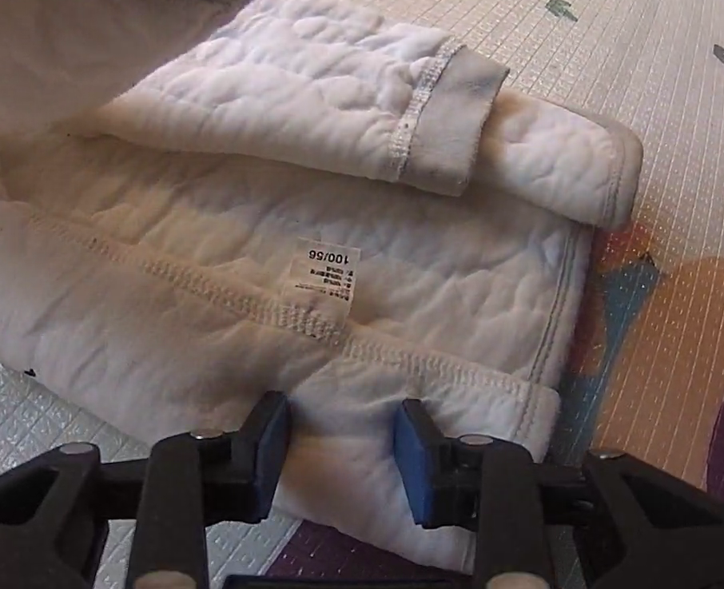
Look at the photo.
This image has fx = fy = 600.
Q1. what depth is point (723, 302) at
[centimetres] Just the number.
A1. 21.1

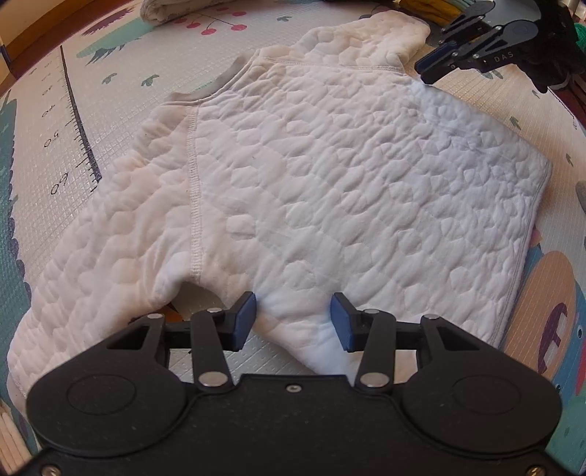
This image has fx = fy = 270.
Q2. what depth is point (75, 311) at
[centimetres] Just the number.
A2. 13.4

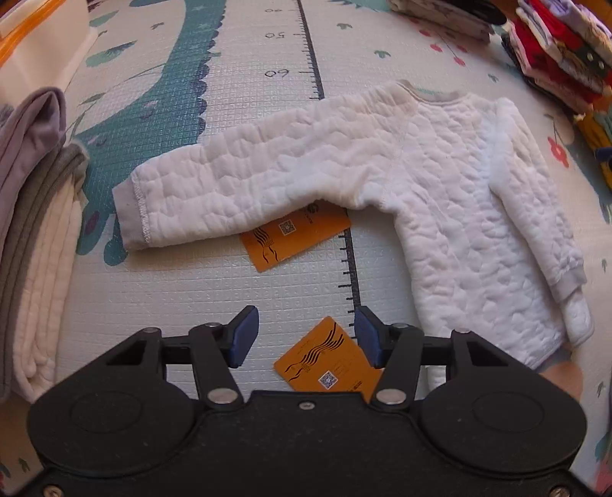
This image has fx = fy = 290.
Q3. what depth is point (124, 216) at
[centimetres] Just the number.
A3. 19.1

